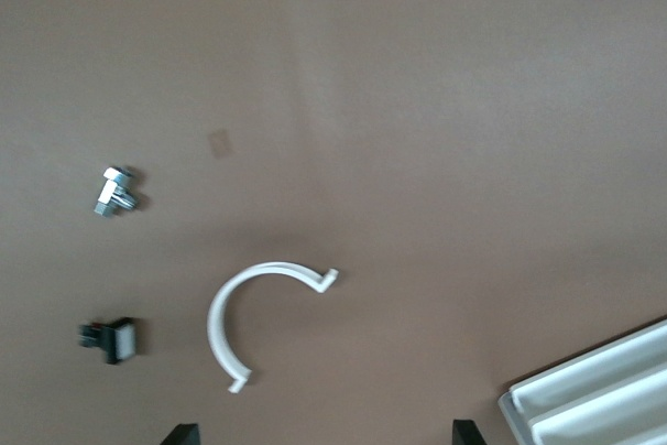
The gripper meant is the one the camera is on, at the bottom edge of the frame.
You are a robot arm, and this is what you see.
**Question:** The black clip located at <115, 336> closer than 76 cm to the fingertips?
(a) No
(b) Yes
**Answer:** (b)

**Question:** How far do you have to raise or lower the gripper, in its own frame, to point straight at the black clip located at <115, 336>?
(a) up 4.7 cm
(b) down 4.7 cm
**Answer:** (b)

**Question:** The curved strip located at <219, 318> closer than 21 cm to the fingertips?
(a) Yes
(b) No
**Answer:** (b)

